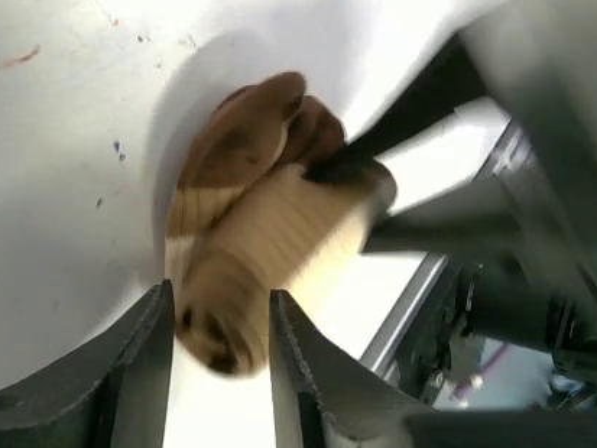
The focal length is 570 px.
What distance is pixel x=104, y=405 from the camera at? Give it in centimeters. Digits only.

7.4

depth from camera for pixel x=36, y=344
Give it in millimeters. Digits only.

146

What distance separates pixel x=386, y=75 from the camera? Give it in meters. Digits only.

0.292

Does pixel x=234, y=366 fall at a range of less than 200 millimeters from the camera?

yes

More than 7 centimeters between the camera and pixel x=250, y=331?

yes

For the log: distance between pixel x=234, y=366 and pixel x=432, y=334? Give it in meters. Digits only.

0.230

